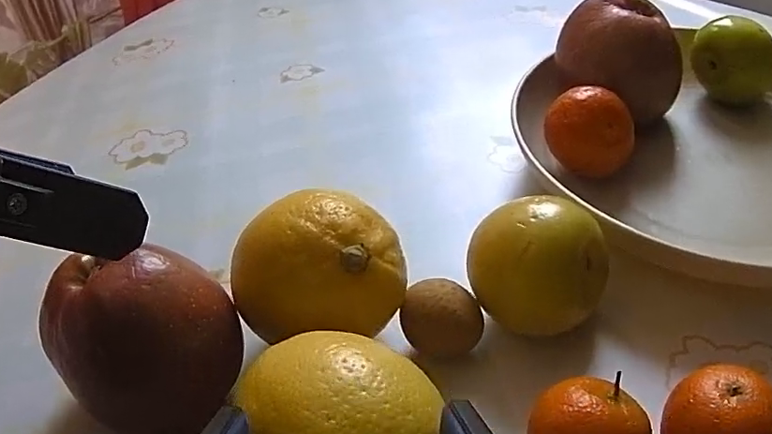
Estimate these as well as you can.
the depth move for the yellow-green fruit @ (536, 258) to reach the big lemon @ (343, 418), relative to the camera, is closer
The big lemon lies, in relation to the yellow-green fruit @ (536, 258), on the left side of it in the image.
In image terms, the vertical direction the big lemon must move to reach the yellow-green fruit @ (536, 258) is up.
